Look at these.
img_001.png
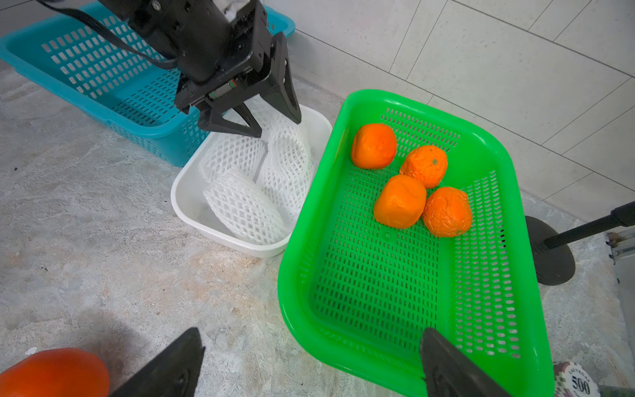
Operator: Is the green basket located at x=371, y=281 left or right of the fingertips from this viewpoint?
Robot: Right.
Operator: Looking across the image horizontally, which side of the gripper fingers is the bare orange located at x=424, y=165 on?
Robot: Right.
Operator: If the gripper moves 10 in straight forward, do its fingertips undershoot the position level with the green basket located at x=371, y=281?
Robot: No.
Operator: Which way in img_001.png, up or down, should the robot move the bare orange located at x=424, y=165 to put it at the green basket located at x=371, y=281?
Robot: Down.
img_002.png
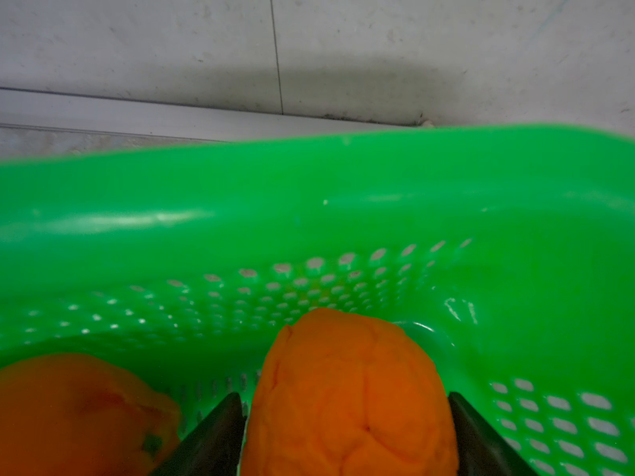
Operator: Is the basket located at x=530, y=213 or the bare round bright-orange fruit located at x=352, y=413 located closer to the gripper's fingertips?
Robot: The bare round bright-orange fruit.
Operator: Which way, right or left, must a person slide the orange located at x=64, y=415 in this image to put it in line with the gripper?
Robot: Right.
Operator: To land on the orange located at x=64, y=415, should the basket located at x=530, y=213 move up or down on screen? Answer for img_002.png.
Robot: Down.
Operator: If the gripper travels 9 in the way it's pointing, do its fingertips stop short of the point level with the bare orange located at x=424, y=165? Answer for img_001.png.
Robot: Yes.
